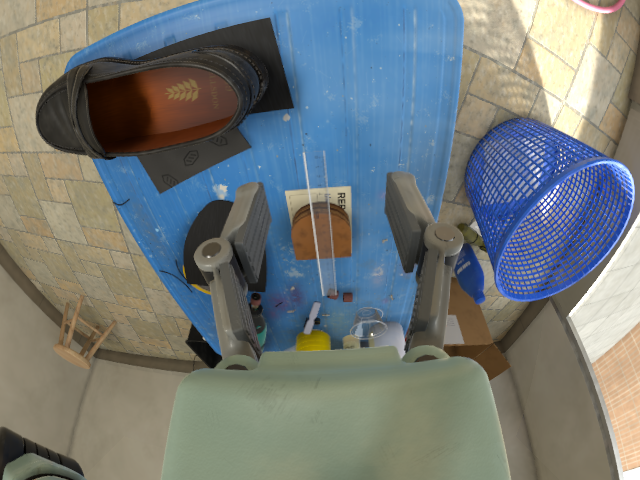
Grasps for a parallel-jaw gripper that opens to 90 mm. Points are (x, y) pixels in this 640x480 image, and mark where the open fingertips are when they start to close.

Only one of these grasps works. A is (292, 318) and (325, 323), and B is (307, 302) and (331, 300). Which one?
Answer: A

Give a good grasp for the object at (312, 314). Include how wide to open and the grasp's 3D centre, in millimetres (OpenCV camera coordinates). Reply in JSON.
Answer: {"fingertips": [[301, 313], [322, 316]], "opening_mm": 34, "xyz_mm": [-13, 123, 462]}

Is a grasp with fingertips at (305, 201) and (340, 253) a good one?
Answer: Yes

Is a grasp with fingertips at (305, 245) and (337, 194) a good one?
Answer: No

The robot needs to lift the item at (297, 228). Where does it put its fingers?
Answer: [[283, 230], [358, 225]]

